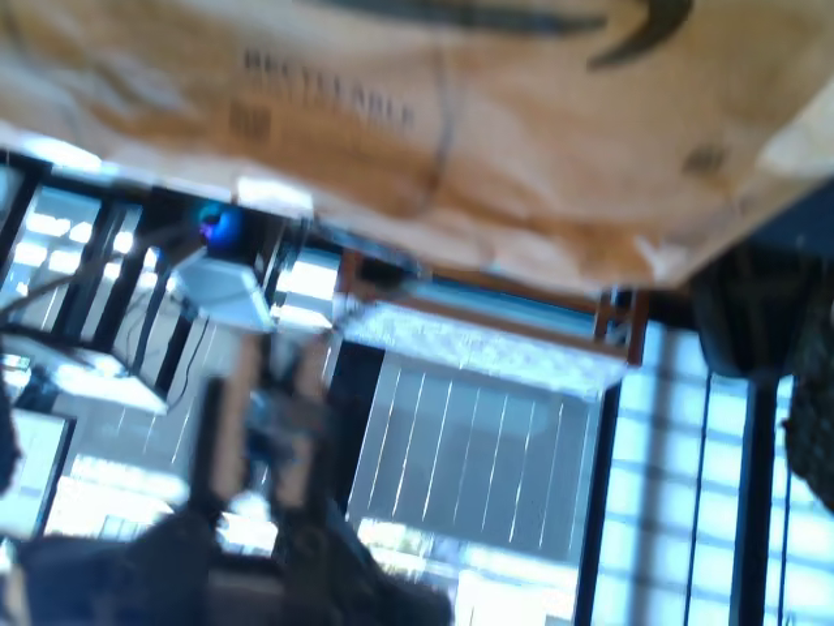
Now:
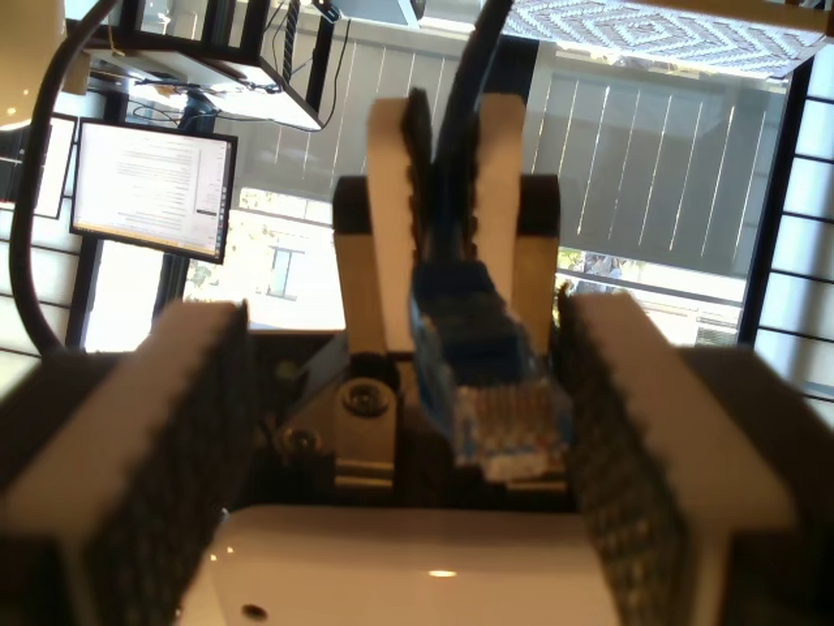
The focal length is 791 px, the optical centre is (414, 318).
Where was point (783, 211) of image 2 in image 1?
[606, 512]
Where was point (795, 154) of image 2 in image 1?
[612, 461]
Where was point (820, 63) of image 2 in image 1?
[627, 384]
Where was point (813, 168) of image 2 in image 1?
[629, 474]
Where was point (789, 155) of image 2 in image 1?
[606, 462]
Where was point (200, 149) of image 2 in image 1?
[35, 424]
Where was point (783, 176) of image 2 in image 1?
[604, 480]
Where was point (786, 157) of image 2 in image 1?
[604, 463]
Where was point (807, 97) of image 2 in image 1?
[619, 411]
